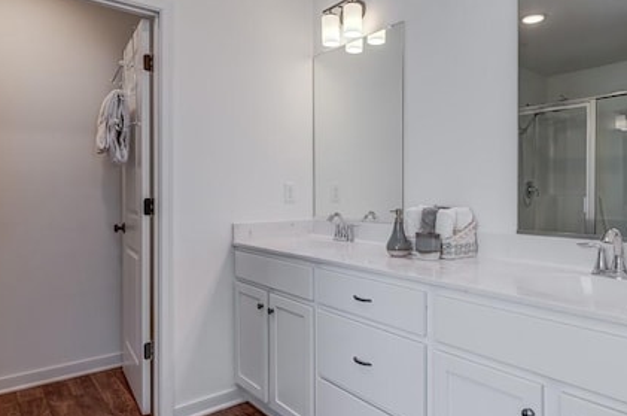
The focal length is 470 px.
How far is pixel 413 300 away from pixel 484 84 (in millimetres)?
956

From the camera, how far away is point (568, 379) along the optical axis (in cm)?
109

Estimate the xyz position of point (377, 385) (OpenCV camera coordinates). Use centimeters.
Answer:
(23, 62, 164)

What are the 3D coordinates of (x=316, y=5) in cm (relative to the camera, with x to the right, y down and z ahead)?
(2, -122, 277)

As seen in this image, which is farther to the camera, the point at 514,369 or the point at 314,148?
the point at 314,148

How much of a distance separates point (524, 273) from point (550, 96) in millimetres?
667

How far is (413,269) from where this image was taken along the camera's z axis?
1593 millimetres

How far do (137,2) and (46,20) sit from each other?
3.36 ft

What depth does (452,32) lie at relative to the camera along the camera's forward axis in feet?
6.46

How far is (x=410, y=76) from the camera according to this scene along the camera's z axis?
219cm

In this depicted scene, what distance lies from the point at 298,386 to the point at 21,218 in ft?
6.37

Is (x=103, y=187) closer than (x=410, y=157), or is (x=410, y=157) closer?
(x=410, y=157)

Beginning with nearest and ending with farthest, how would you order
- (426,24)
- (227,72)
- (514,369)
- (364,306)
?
(514,369)
(364,306)
(426,24)
(227,72)

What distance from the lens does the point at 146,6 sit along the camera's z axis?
7.31 feet

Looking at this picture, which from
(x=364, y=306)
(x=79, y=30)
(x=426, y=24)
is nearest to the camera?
(x=364, y=306)

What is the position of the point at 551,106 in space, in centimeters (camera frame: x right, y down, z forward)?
(89, -38, 166)

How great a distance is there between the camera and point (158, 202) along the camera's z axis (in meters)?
2.32

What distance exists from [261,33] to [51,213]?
1654 mm

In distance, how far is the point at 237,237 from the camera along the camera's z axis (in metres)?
2.51

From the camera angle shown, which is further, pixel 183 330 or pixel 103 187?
pixel 103 187

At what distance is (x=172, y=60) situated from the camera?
2.29 metres

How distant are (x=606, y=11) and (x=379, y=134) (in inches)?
44.4

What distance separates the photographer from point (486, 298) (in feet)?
4.18
